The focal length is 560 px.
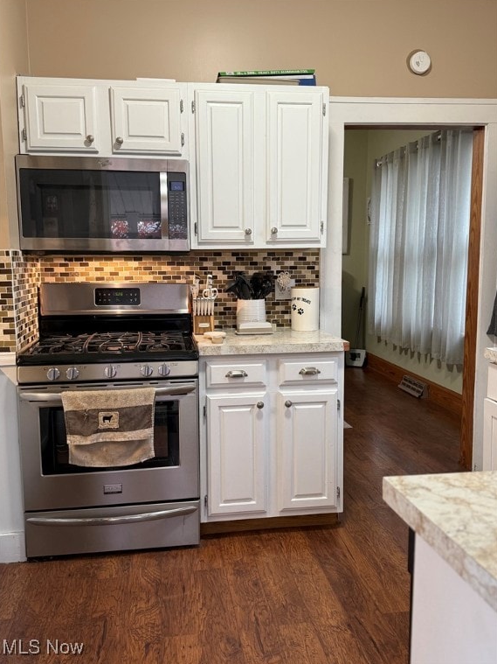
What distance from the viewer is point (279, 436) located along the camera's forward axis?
8.63ft

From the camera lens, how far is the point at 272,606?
2.13m

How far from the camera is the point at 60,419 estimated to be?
2.44m

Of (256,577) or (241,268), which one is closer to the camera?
(256,577)

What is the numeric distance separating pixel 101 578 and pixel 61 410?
72 centimetres

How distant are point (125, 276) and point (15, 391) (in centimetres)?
84

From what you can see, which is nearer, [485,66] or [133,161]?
[133,161]

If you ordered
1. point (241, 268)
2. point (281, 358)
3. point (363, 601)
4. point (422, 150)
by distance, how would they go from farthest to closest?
point (422, 150) → point (241, 268) → point (281, 358) → point (363, 601)

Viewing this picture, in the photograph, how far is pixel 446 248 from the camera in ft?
14.7

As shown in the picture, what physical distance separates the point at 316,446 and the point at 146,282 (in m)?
1.22

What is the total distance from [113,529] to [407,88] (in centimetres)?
273

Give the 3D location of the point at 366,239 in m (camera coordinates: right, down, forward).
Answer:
(1.37, -1.07, 6.50)

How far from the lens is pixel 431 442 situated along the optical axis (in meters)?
3.96

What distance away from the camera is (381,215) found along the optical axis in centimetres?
582

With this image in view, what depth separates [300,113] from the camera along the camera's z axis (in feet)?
8.84

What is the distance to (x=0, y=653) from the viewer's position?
6.16 ft

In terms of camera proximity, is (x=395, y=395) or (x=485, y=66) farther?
(x=395, y=395)

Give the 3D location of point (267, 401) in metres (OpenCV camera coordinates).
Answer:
(0.09, 0.32, 2.60)

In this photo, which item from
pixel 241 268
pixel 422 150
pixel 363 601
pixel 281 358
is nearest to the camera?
pixel 363 601

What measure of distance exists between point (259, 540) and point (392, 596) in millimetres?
690

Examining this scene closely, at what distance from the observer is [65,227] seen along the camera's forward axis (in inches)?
102

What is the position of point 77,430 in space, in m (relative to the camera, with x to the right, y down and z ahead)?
(-0.72, 0.42, 2.37)

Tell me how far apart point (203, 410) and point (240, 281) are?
73 cm
